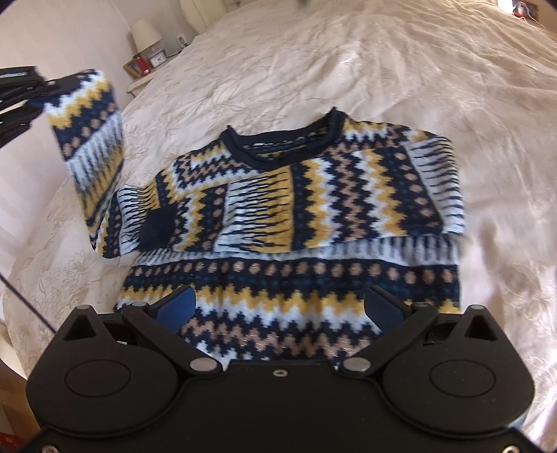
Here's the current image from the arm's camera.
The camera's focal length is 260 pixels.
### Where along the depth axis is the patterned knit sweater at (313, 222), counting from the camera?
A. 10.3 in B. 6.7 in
A.

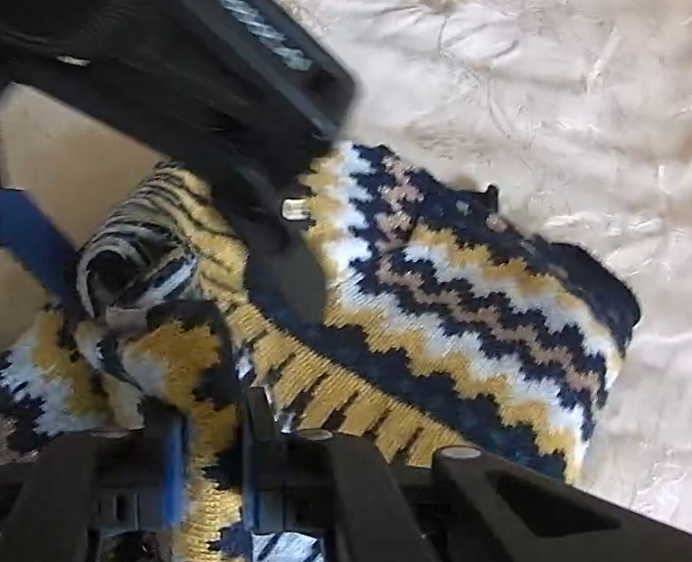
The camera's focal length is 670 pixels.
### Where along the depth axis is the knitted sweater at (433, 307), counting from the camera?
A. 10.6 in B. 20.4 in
A.

